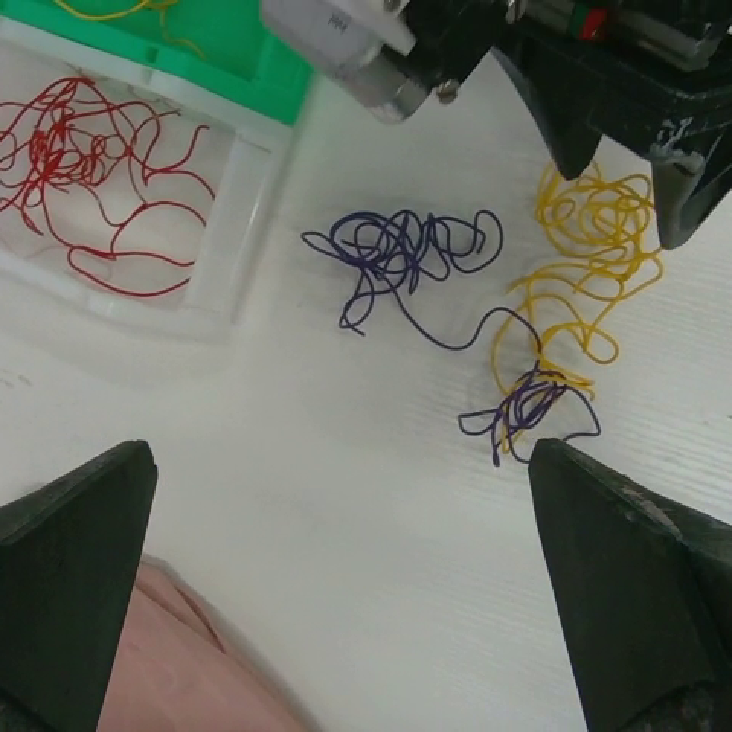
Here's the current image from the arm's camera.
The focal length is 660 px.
The left-right offset of the green tray @ (x=232, y=44) with respect to the end effector is six centimetres left.
The green tray @ (x=232, y=44) lies ahead of the gripper tips, along the gripper axis, by thirty centimetres.
